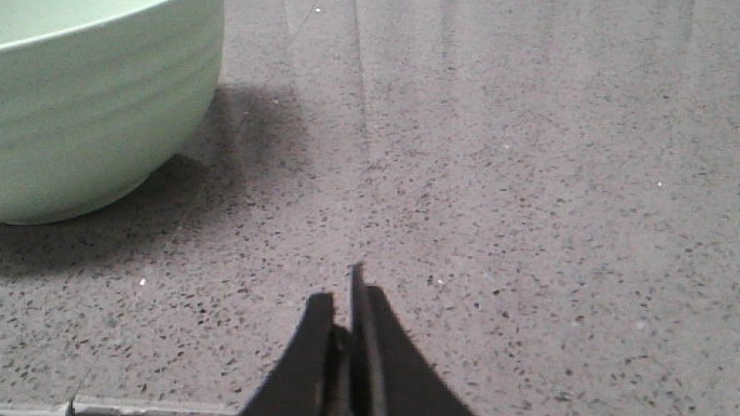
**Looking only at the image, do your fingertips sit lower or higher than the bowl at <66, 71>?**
The fingertips are lower in the image.

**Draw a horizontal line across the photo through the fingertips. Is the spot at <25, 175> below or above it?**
The spot at <25, 175> appears above the fingertips in the photo.

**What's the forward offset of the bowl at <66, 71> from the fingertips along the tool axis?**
Along the tool axis, the bowl at <66, 71> sits beyond the tool tip by 11.0 cm.

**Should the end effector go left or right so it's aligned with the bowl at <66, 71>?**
In this image, the bowl at <66, 71> sits on the gripper's left.

